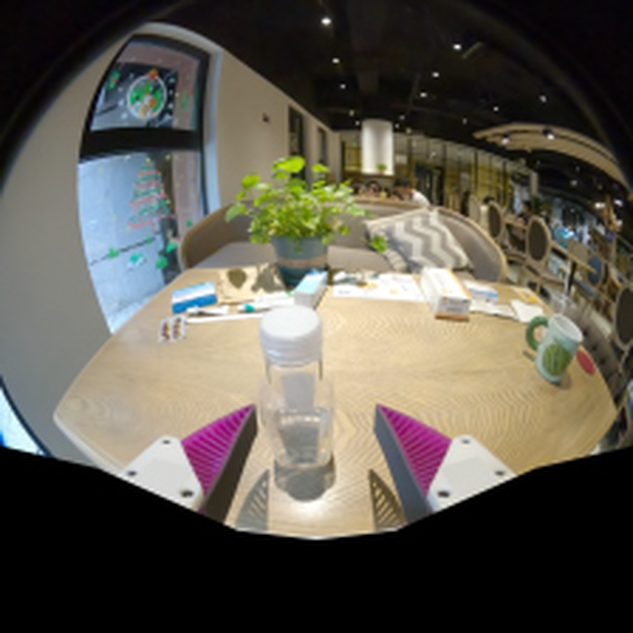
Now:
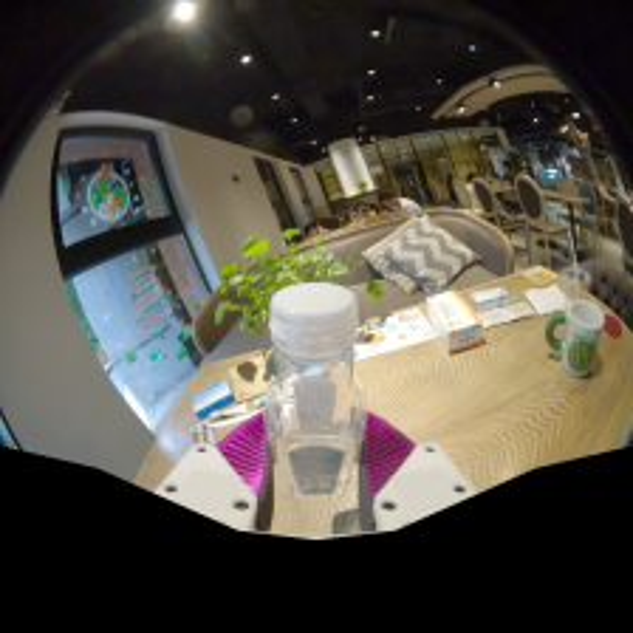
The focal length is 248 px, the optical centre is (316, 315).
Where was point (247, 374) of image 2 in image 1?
[236, 280]
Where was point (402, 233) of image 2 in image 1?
[409, 217]
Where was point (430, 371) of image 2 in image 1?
[416, 325]
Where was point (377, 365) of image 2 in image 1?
[366, 306]
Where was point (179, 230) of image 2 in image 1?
[198, 147]
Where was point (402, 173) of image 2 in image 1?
[423, 172]
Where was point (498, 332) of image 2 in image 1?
[482, 318]
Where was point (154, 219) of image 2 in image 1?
[178, 129]
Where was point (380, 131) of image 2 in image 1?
[418, 126]
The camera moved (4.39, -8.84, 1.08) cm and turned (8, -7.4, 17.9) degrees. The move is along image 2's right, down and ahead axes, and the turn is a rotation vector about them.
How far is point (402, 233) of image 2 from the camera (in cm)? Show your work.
Match in image 1: (409, 217)
Lens distortion: too large to triangulate
Depth by eye: about 129.7 cm
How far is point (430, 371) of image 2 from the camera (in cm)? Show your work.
Match in image 1: (416, 325)
Lens distortion: too large to triangulate
Depth by eye: about 39.2 cm
